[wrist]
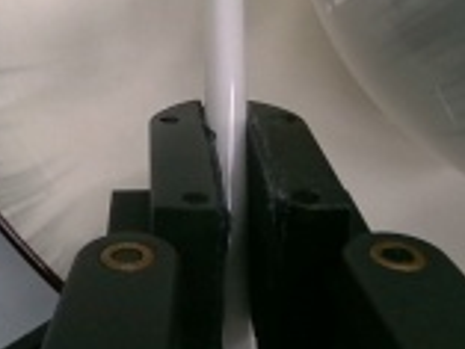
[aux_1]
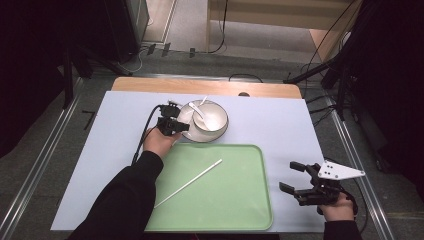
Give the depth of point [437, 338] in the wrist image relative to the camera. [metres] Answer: 0.063 meters
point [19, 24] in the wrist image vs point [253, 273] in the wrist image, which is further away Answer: Point [19, 24] in the wrist image
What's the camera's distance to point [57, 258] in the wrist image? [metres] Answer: 0.090 meters
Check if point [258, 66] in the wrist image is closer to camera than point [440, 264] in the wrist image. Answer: No
